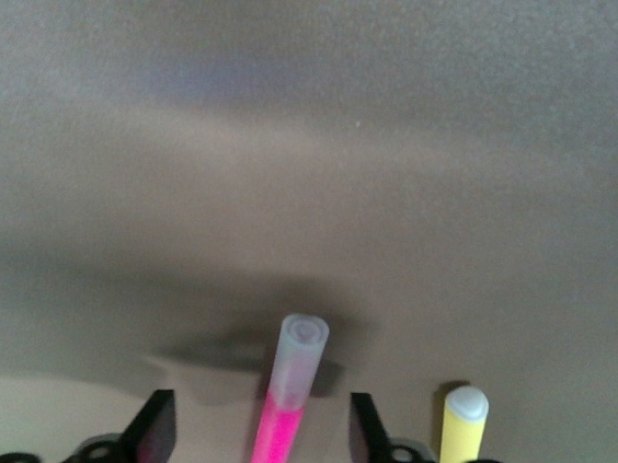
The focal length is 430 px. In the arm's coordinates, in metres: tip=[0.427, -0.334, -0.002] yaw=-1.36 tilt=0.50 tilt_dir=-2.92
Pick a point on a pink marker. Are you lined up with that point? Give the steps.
Pink marker: at (279, 449)
Where the gripper would land: (261, 427)
Gap right in the image ≈ 0.008 m
Gap up in the image ≈ -0.012 m
Image right, in the arm's axes = (cos(yaw), sin(yaw)) = (cos(-1.36), sin(-1.36)) = (0.209, -0.978)
Image up, in the arm's axes = (-sin(yaw), cos(yaw)) = (0.978, 0.209)
Move = gap right * image right + gap up * image up = 0.008 * (0.209, -0.978) + (-0.012) * (0.978, 0.209) = (-0.010, -0.010) m
Goal = tip + move = (0.427, -0.334) + (-0.010, -0.010) = (0.417, -0.344) m
Distance to move = sqrt((-0.010)^2 + (-0.010)^2) = 0.014 m
Lined up (within 0.02 m)? 0.014 < 0.02, so yes
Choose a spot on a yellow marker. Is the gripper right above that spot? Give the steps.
Yellow marker: at (464, 432)
Where the gripper would land: (261, 427)
Gap right in the image ≈ 0.080 m
Gap up in the image ≈ -0.004 m
Image right, in the arm's axes = (cos(yaw), sin(yaw)) = (cos(-1.36), sin(-1.36)) = (0.209, -0.978)
Image up, in the arm's axes = (-sin(yaw), cos(yaw)) = (0.978, 0.209)
Move = gap right * image right + gap up * image up = 0.080 * (0.209, -0.978) + (-0.004) * (0.978, 0.209) = (0.013, -0.079) m
Goal = tip + move = (0.427, -0.334) + (0.013, -0.079) = (0.440, -0.413) m
Distance to move = sqrt(0.013^2 + (-0.079)^2) = 0.080 m
Lined up (within 0.02 m)? 0.080 >= 0.02, so no
